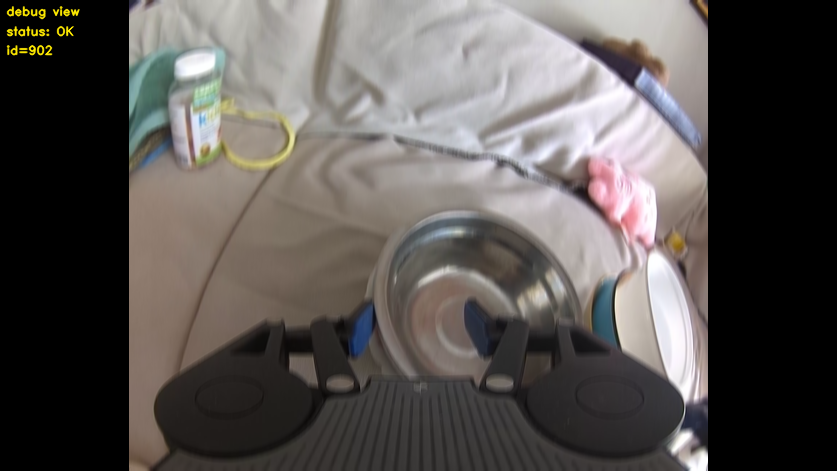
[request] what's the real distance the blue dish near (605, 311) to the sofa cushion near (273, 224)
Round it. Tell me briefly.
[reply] Just about 36 centimeters.
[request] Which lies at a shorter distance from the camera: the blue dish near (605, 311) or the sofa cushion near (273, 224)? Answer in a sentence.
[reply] The nearer one is the blue dish.
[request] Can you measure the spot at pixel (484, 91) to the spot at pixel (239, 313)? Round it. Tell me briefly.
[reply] Roughly 47 centimeters in a straight line.
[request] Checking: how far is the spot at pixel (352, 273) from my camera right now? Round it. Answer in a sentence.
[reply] The depth is 25 centimeters.
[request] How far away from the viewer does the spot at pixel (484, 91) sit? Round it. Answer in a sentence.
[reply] That's 40 centimeters.
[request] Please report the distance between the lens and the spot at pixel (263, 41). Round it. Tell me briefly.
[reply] Approximately 32 centimeters.
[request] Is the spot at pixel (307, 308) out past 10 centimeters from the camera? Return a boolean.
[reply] True
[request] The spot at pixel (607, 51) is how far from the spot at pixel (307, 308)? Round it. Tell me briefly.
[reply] Just about 75 centimeters.
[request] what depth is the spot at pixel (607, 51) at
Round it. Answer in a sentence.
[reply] It's about 39 centimeters away.
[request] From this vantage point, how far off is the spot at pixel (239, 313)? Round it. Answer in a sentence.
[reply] The camera is 20 centimeters from the spot at pixel (239, 313).
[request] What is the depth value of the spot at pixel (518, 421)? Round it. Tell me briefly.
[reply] Close to 5 centimeters.
